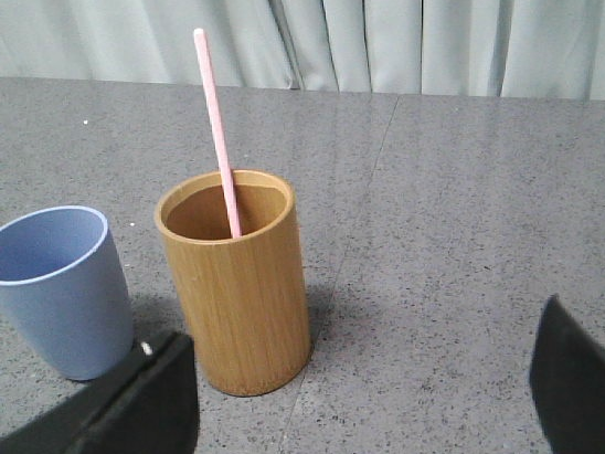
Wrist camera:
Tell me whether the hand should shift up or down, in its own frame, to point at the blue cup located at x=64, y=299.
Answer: down
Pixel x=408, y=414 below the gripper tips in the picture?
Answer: yes
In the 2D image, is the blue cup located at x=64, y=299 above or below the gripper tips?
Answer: above
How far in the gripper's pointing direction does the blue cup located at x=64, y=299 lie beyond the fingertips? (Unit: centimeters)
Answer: 19.2 cm
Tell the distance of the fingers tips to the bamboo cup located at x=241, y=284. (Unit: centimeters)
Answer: 20.6 cm
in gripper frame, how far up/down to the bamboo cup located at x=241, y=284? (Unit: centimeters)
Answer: 7.5 cm down
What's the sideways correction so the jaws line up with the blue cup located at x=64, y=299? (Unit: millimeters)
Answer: 176 mm left
